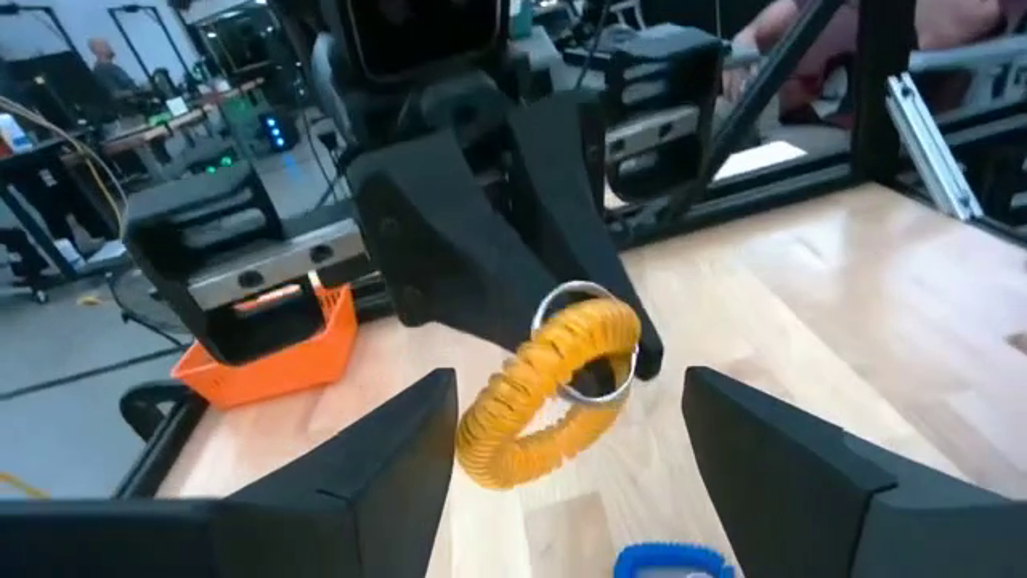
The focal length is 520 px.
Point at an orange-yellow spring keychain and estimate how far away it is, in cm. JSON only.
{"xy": [594, 329], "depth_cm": 9.8}
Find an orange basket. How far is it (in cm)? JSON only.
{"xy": [305, 366], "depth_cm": 47.2}
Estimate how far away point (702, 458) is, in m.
0.097
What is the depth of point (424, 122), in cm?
15.4
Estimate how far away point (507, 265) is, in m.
0.122
